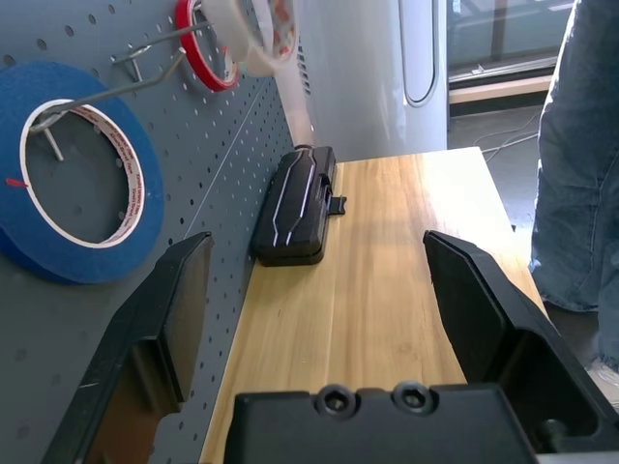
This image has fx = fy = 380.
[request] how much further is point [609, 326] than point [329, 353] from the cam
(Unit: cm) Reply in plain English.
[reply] Compared with point [329, 353], point [609, 326] is farther from the lens by 36.4 cm.
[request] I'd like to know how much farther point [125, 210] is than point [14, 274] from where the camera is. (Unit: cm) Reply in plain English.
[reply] Point [125, 210] is farther from the camera than point [14, 274] by 7.2 cm.
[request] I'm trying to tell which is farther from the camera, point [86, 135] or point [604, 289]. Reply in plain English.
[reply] Of point [86, 135] and point [604, 289], the one farther from the camera is point [604, 289].
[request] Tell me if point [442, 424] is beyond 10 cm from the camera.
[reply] no
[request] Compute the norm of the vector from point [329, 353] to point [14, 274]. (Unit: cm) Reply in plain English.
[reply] Between point [329, 353] and point [14, 274], the distance is 25.0 cm.
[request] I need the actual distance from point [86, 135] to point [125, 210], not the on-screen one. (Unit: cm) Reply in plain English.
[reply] Taking depth into account, point [86, 135] and point [125, 210] are 4.9 cm apart.
